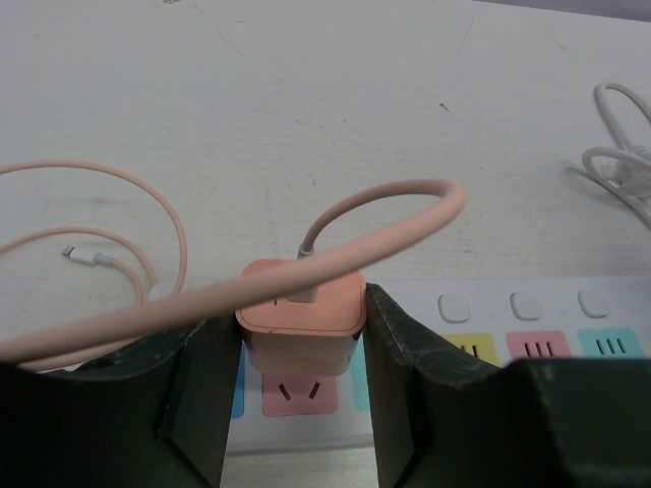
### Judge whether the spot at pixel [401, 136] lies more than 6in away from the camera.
yes

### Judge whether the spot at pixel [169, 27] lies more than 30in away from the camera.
no

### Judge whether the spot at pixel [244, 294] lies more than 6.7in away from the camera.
no

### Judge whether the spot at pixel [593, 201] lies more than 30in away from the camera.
no

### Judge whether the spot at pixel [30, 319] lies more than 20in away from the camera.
no

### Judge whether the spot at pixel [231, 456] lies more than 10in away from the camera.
no

